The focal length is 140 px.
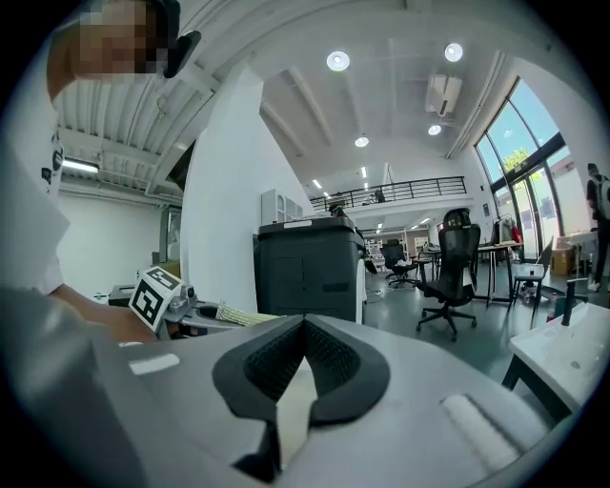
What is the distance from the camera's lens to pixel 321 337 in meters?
0.078

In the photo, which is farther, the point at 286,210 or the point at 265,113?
the point at 265,113

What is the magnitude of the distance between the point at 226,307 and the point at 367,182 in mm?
6675

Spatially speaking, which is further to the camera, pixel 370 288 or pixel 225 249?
pixel 370 288

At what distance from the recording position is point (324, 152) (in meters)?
5.242

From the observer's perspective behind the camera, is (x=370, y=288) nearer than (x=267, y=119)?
Yes

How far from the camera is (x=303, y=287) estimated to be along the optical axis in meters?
0.647

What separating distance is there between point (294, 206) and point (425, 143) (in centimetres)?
621.7

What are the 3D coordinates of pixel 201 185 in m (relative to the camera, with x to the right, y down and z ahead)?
(-0.464, -0.262, 0.533)

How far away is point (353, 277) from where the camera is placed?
0.629 m

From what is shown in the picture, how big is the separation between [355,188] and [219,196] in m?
6.164

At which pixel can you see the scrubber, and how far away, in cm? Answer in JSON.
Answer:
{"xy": [243, 315], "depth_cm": 21.3}

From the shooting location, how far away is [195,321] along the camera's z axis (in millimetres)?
175

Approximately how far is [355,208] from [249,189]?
5.515 metres

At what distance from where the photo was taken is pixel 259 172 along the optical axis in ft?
6.662

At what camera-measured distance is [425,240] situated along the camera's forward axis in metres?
4.846

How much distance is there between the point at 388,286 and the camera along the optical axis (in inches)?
114.79

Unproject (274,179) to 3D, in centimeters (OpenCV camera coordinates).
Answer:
(-55.6, -113.1, 237.0)
